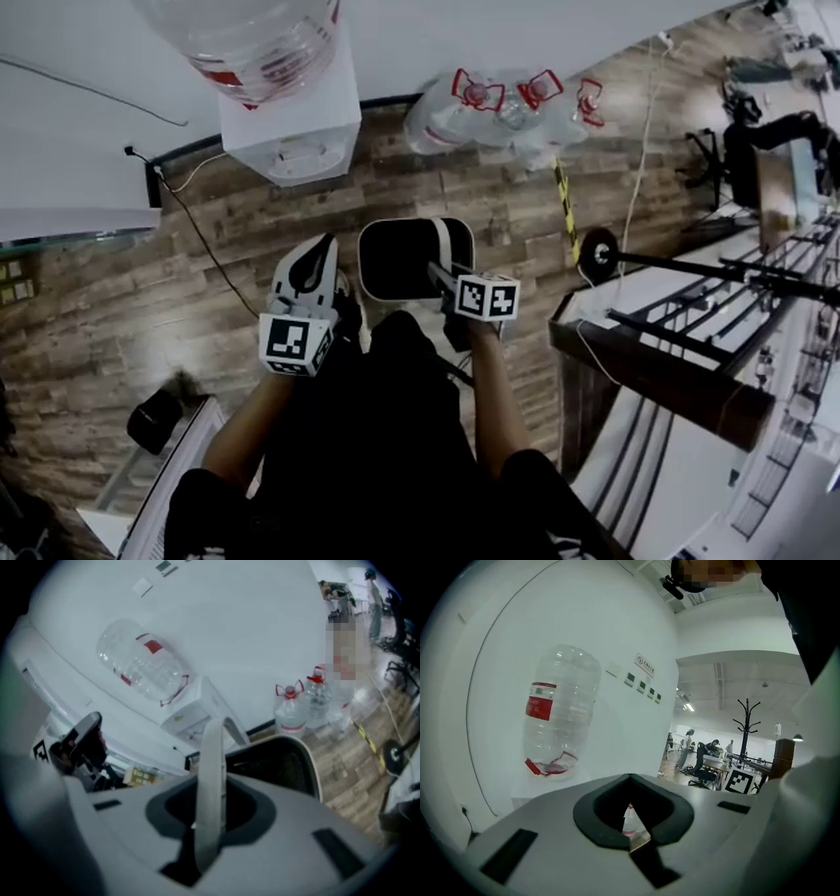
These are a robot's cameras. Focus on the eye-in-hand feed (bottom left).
### How far is the surface at column 194, row 683 from me, looking through this camera? Roughly is fine.
Looks like 19 inches.

### quick check: the surface at column 275, row 682 or the surface at column 124, row 729 closer to cam?
Going with the surface at column 275, row 682.

### How much extra distance from the camera does the surface at column 151, row 730 have compared with the surface at column 246, row 654? Roughly is fine.
That's about 17 inches.

### Depth to the surface at column 137, row 672, please. Roughly is fine.
Roughly 12 inches from the viewpoint.

